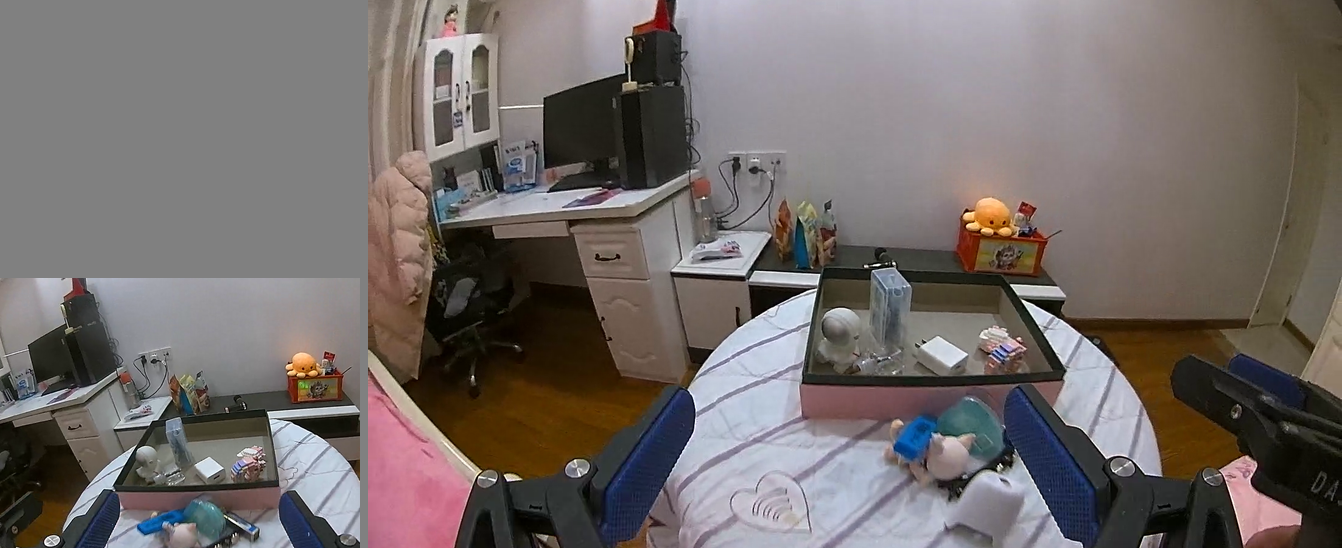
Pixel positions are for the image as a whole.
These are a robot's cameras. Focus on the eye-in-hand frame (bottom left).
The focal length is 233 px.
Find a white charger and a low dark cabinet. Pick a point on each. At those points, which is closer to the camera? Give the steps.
White charger: pixel (210, 469), depth: about 41.2 cm
Low dark cabinet: pixel (316, 408), depth: about 116.7 cm
Compare the depths: 41.2 < 116.7
Closer to the camera: white charger
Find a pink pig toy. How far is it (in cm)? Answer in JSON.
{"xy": [184, 534], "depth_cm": 29.8}
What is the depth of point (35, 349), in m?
1.445
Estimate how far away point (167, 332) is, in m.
1.398
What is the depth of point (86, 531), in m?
0.078
